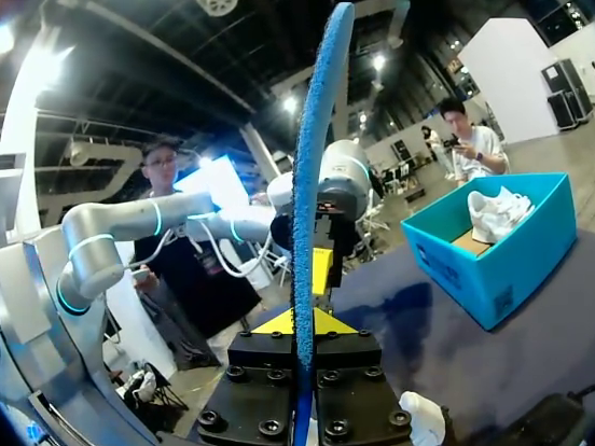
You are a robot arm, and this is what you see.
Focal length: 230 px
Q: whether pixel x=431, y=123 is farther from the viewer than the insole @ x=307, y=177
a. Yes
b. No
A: a
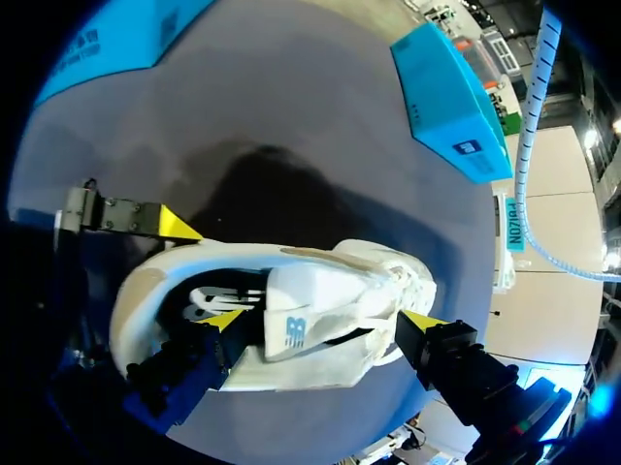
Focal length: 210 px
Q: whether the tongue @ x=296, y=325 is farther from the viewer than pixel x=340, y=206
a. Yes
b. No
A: b
